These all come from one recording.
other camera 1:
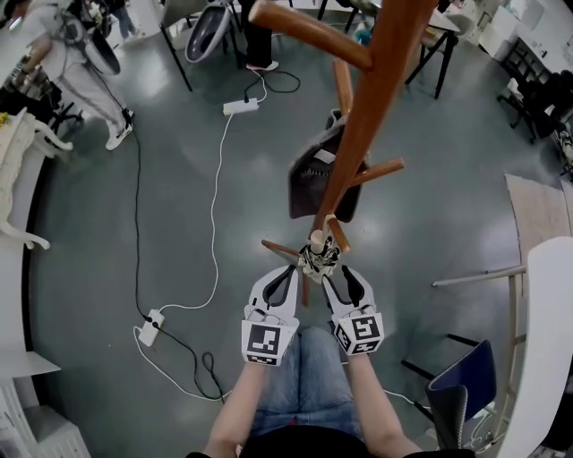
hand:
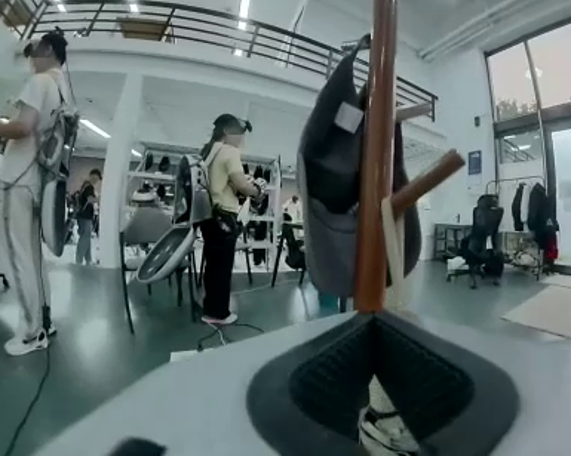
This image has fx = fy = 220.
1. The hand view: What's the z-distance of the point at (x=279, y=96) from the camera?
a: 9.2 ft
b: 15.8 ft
a: 9.2 ft
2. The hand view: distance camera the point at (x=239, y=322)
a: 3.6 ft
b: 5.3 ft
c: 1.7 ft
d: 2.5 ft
b: 5.3 ft
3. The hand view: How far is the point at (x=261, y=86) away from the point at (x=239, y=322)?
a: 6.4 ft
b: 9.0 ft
b: 9.0 ft
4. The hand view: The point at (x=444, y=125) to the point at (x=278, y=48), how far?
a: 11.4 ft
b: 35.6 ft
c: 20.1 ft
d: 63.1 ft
a: 11.4 ft
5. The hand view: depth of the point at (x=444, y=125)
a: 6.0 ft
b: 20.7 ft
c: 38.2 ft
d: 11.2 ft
d: 11.2 ft
